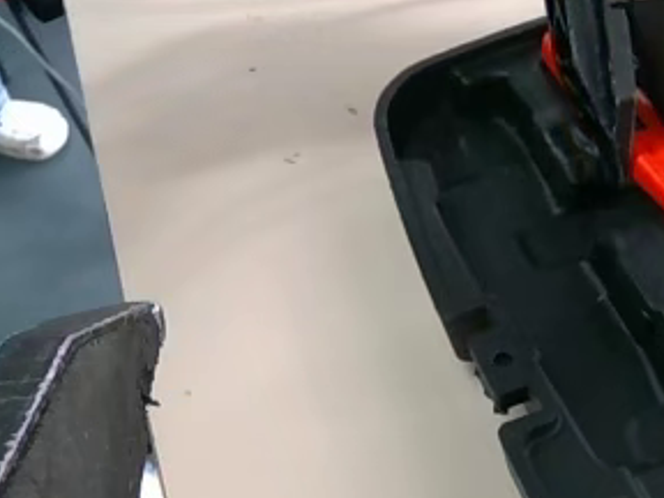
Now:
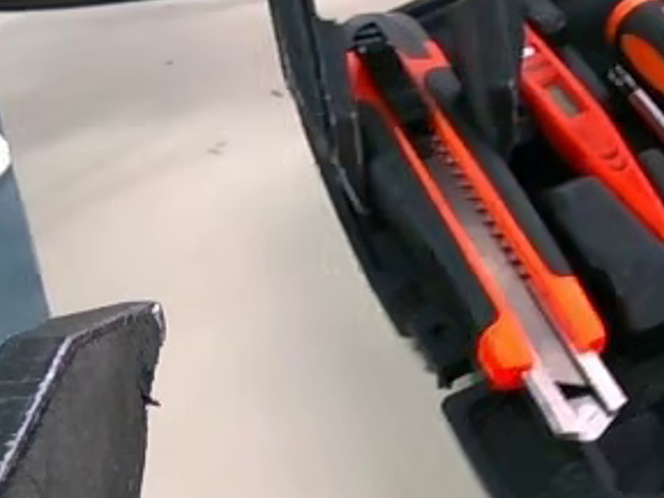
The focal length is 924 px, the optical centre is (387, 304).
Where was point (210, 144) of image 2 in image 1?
[287, 155]
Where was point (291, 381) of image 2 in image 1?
[352, 392]
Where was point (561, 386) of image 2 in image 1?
moved
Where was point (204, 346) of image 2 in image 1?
[271, 351]
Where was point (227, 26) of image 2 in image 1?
[309, 41]
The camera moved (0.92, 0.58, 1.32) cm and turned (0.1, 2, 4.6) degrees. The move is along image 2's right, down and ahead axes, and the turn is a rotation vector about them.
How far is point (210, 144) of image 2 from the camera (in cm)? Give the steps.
Match in image 1: (287, 155)
Lens distortion: small
Corrected for the turn = (287, 155) rotated by (-0.1, -2, -4.6) degrees = (243, 166)
Disparity in x = 243 - 210 = 33 px
Pixels from centre = 243 - 387 = -144 px
Depth = (focal length × move right - pixels from centre × move ahead) / disparity = (924 × 0.92 - (-144) × 1.32) / 33 = (850.08 - (-190.08)) / 33 = 1040.16 / 33 = 31.5 cm
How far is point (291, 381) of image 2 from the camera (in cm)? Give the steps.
Match in image 1: (352, 392)
Lens distortion: small
Corrected for the turn = (352, 392) rotated by (-0.1, -2, -4.6) degrees = (327, 398)
Disparity in x = 327 - 291 = 36 px
Pixels from centre = 327 - 387 = -60 px
Depth = (focal length × move right - pixels from centre × move ahead) / disparity = (924 × 0.92 - (-60) × 1.32) / 36 = (850.08 - (-79.2)) / 36 = 929.28 / 36 = 25.8 cm
